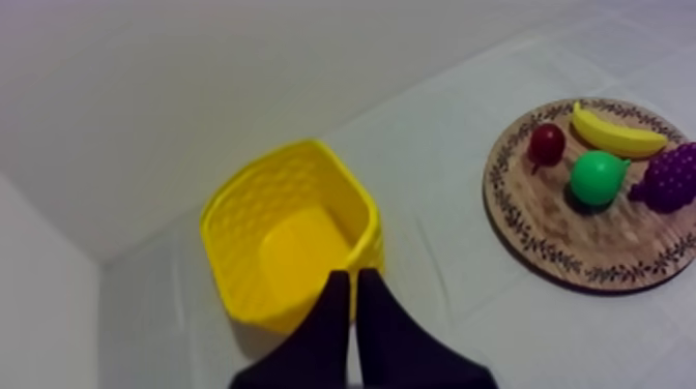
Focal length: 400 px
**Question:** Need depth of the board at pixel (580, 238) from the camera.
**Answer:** 417 millimetres or so.

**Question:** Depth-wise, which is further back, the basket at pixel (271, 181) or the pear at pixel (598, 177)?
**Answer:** I think the basket.

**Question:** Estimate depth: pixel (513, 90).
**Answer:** 631 millimetres, roughly.

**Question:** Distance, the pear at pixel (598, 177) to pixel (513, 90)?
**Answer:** It comes to 282 millimetres.

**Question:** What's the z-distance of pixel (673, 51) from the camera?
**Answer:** The camera is 556 millimetres from pixel (673, 51).

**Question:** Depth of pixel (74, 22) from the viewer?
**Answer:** Maybe 440 millimetres.

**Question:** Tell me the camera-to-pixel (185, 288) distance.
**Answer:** It's roughly 584 millimetres from the lens.

